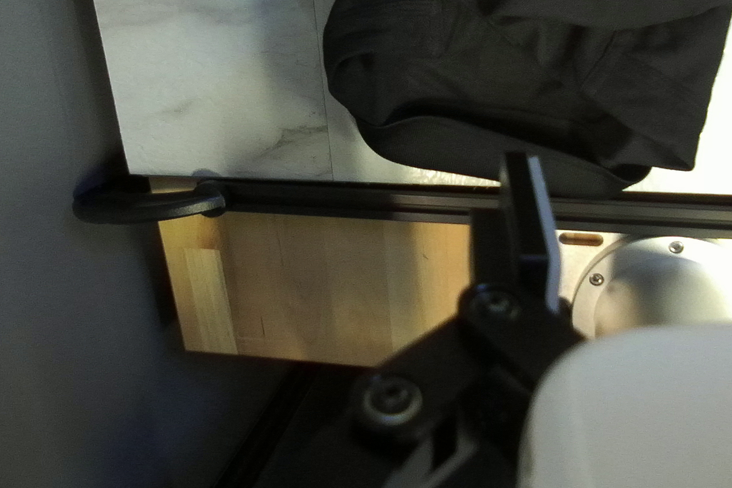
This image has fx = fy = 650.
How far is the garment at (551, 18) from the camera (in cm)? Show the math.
Real size ~ 21.5 cm
Opposite edges: (329, 18), (729, 18)
Size in pixels = 729 - 329 = 400 px
Distance from the camera = focal length * real size / size in pixels = 650 * 21.5 / 400 = 34.9 cm
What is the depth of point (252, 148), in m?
0.457
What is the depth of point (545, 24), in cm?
35.4
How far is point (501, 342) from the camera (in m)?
0.094
